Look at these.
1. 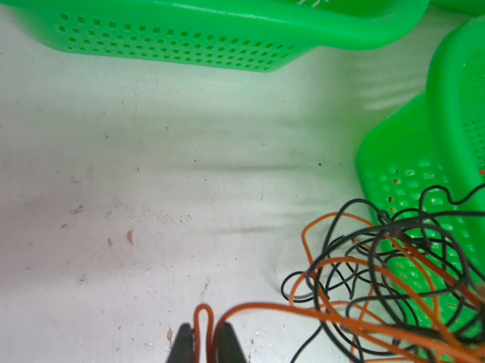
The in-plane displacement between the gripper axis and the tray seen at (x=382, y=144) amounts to 5 in right and 1 in up.
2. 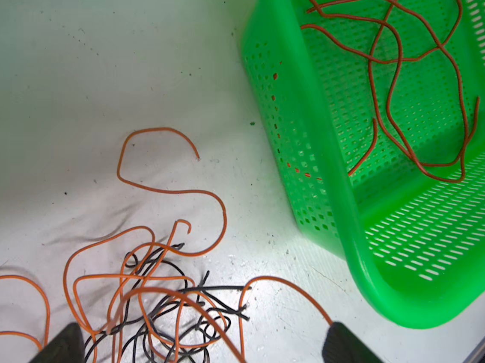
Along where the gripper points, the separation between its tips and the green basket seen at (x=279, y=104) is 6 in.
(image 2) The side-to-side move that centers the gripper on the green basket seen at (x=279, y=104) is 2 in right.
